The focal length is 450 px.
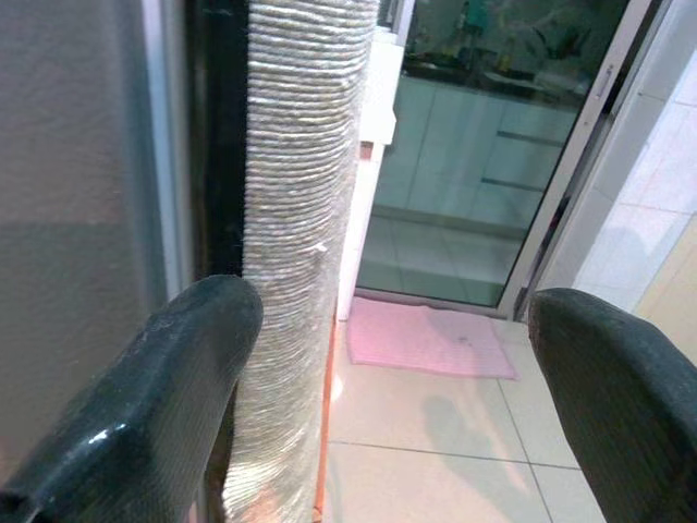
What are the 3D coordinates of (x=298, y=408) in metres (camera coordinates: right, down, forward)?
(-0.017, 0.046, 0.141)

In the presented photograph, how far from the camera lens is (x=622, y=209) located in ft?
3.71

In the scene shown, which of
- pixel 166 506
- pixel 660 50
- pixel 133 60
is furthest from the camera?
pixel 660 50

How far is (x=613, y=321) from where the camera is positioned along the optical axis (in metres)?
0.08

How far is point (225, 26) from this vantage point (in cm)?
8.2

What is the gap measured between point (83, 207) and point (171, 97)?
1.53 inches

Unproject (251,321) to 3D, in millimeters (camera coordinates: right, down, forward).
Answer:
(-23, 13, 100)

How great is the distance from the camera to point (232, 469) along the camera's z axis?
14.4 centimetres

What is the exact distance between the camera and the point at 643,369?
66 millimetres

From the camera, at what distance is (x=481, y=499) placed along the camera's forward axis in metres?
0.92

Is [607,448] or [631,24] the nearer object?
[607,448]

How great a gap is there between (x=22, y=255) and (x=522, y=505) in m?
1.05

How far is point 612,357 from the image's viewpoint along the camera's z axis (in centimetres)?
7.2

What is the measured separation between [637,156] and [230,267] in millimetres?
1217

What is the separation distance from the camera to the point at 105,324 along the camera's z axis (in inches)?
4.84

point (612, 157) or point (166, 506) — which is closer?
point (166, 506)

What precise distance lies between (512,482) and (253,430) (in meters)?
1.00

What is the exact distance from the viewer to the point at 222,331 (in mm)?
84

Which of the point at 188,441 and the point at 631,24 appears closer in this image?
the point at 188,441

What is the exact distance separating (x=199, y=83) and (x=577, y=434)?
0.322 ft

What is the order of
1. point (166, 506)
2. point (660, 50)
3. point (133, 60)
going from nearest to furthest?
point (166, 506)
point (133, 60)
point (660, 50)

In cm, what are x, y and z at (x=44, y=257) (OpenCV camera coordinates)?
(-8.1, -0.2, 11.5)

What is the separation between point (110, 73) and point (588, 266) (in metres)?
1.33
